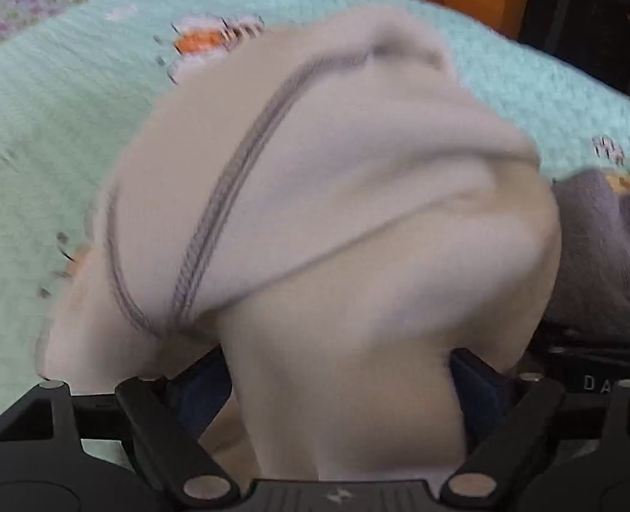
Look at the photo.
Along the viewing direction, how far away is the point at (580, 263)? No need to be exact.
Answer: 8 inches
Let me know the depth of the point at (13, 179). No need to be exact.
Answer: 12 inches
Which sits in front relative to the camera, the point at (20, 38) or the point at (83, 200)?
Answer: the point at (83, 200)
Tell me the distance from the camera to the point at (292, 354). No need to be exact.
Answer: 4 inches
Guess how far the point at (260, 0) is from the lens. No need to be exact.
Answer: 20 inches
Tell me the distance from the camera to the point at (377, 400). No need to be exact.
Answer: 4 inches
